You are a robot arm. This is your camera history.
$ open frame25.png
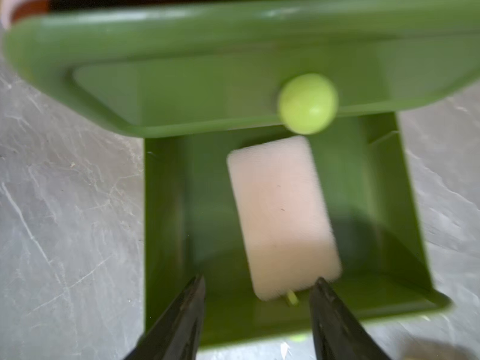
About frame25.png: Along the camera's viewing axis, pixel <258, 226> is 0.161 m out.
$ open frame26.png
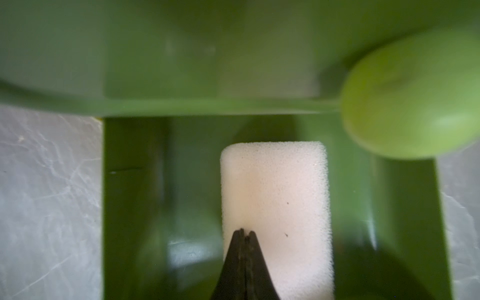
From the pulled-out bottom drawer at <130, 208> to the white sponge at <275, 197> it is 0.084 m.
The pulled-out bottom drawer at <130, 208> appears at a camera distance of 0.096 m.
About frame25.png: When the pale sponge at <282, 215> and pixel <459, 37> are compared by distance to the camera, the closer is pixel <459, 37>.
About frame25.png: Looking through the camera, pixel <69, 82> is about 0.070 m away.
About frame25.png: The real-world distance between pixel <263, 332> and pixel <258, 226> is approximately 0.065 m.
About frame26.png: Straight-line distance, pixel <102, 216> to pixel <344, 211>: 0.170 m.
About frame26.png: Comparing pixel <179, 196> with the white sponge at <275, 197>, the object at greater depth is pixel <179, 196>.
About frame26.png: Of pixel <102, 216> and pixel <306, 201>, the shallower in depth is pixel <102, 216>.
